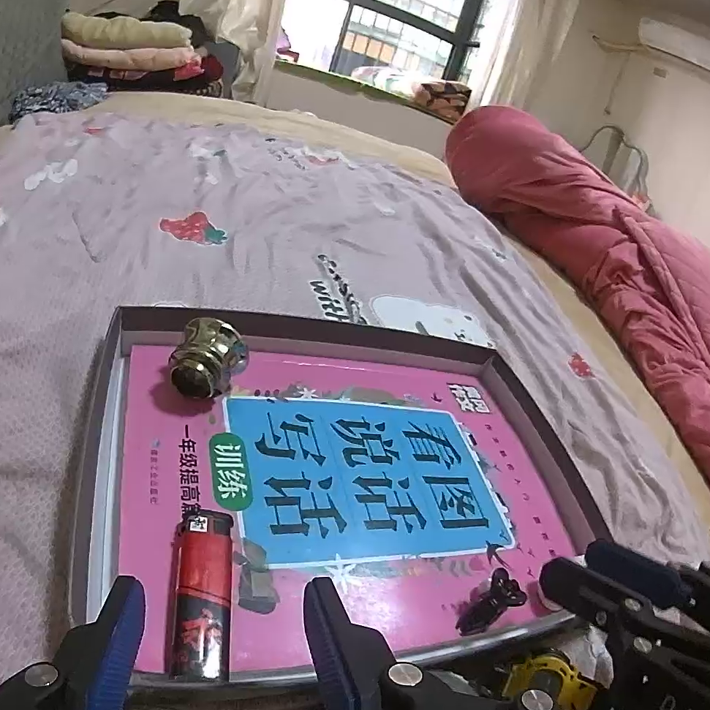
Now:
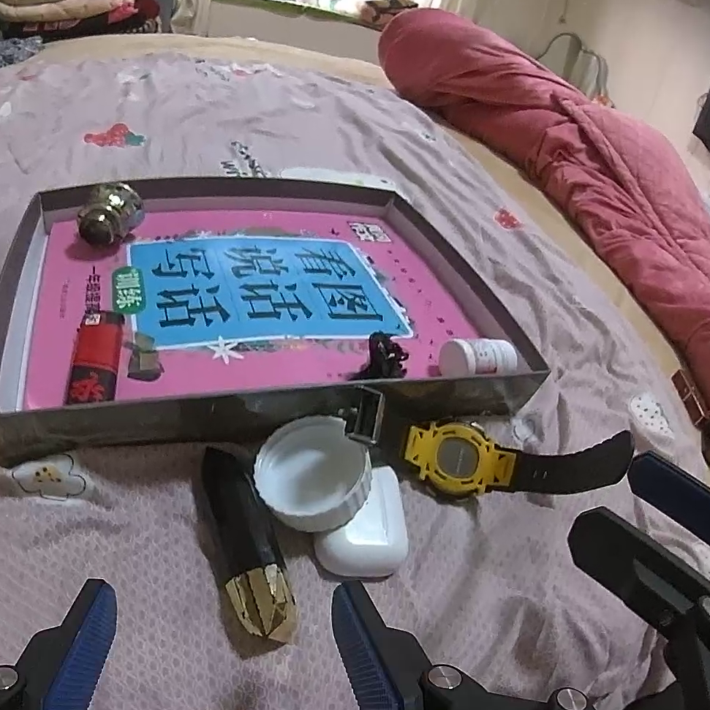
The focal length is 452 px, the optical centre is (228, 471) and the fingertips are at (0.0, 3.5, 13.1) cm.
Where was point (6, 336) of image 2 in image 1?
[91, 527]
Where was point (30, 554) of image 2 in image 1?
out of view
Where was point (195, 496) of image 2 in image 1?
out of view
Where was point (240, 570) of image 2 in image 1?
out of view
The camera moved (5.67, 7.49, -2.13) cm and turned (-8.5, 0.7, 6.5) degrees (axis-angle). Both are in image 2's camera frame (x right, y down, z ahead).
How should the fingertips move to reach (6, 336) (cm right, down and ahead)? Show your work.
Match in image 1: (91, 527)
Lens distortion: too large to triangulate
Estimated depth ≈ 21.0 cm
Right of the camera ≈ -11.6 cm
Down from the camera ≈ -7.1 cm
From the fingertips = (right, down, depth) - fingertips = (-11.6, -7.1, 21.0) - (0.0, 3.5, 13.1) = (-11.6, -10.6, 7.9) cm
Would the fingertips close on that exact spot? no
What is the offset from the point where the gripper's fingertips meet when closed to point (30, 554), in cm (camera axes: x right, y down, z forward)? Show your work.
Match in image 1: out of view, so can't triangulate
Estimated depth ≈ 17.0 cm
Right of the camera ≈ -8.1 cm
Down from the camera ≈ 3.4 cm
From the fingertips = (right, down, depth) - fingertips = (-8.1, 3.4, 17.0) - (0.0, 3.5, 13.1) = (-8.1, -0.1, 3.9) cm
Would the fingertips close on that exact spot? no
